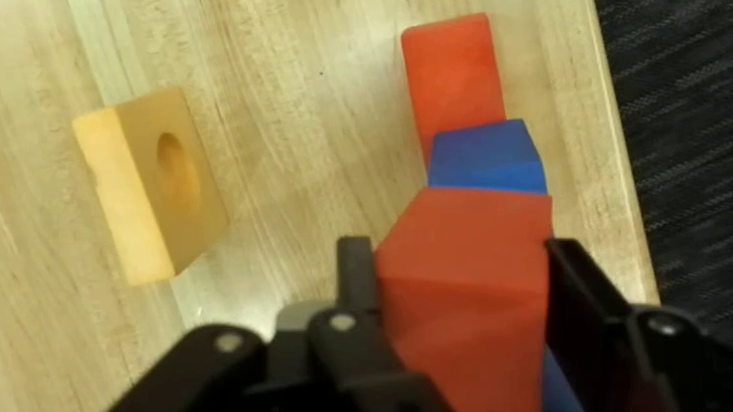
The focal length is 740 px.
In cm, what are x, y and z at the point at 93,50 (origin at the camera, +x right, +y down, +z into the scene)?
(-13.6, -7.7, 35.9)

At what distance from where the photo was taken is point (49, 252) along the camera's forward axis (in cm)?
39.3

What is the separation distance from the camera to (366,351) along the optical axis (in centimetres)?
11.6

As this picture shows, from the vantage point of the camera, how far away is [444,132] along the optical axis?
0.302m

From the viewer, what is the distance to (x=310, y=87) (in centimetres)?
35.0

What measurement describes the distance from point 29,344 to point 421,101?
10.52 inches

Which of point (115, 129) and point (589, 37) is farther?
point (589, 37)

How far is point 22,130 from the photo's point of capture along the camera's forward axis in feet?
1.233

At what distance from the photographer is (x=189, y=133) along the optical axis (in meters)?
0.352

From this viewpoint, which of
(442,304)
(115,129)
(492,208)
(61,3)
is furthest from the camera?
(61,3)

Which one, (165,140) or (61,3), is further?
(61,3)

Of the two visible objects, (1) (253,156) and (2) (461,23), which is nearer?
(2) (461,23)

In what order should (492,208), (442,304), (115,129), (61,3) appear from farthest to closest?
(61,3)
(115,129)
(492,208)
(442,304)

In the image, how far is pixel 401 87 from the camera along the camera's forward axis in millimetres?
345

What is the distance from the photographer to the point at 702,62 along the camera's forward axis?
127.3 cm

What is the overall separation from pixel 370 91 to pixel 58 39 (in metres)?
0.159

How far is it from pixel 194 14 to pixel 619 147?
0.208m

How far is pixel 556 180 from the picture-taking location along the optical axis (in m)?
0.350

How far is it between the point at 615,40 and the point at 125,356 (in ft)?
3.631

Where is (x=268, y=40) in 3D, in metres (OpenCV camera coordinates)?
(-0.046, -0.078, 0.347)

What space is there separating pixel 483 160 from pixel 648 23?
3.767ft

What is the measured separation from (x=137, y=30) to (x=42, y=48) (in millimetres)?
52

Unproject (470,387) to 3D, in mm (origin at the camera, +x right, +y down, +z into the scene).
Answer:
(21, 38, 154)
